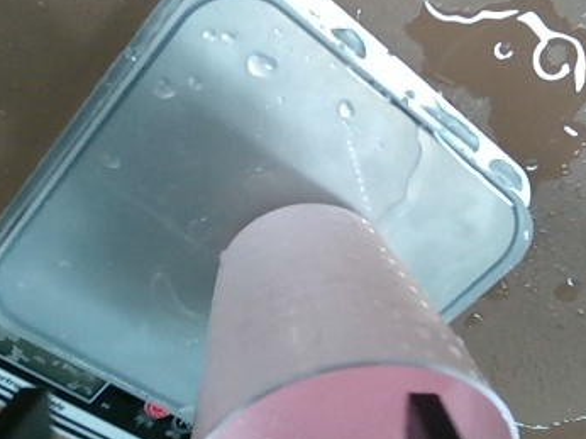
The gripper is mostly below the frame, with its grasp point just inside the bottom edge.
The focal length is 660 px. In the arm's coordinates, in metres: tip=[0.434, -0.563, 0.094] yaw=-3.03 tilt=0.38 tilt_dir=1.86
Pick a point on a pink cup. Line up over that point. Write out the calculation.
Pink cup: at (334, 400)
Where the gripper would land: (230, 433)
Offset right in the image ≈ 0.028 m
Offset up in the image ≈ -0.008 m (measured in the arm's xy plane; from this camera angle, the point appears above the landing spot)
Image right, in the arm's axes = (cos(yaw), sin(yaw)) = (cos(-3.03), sin(-3.03)) = (-0.994, -0.111)
Image up, in the arm's axes = (-sin(yaw), cos(yaw)) = (0.111, -0.994)
Move = offset right · image right + offset up · image up = 0.028 · (-0.994, -0.111) + (-0.008) · (0.111, -0.994) = (-0.029, 0.005) m
Target = tip + move = (0.434, -0.563) + (-0.029, 0.005) = (0.405, -0.558) m
Length of the move = √((-0.029)² + 0.005²) = 0.029 m
Lined up before the move (within 0.02 m)? 0.029 ≥ 0.02, so no
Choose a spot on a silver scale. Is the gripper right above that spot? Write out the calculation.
Silver scale: at (149, 231)
Where the gripper would land: (230, 433)
Offset right in the image ≈ -0.024 m
Offset up in the image ≈ 0.023 m
Image right, in the arm's axes = (cos(yaw), sin(yaw)) = (cos(-3.03), sin(-3.03)) = (-0.994, -0.111)
Image up, in the arm's axes = (-sin(yaw), cos(yaw)) = (0.111, -0.994)
Move = offset right · image right + offset up · image up = -0.024 · (-0.994, -0.111) + 0.023 · (0.111, -0.994) = (0.026, -0.020) m
Target = tip + move = (0.434, -0.563) + (0.026, -0.020) = (0.460, -0.583) m
Length of the move = √(0.026² + (-0.020)²) = 0.033 m
Lined up (within 0.02 m)? 0.033 ≥ 0.02, so no
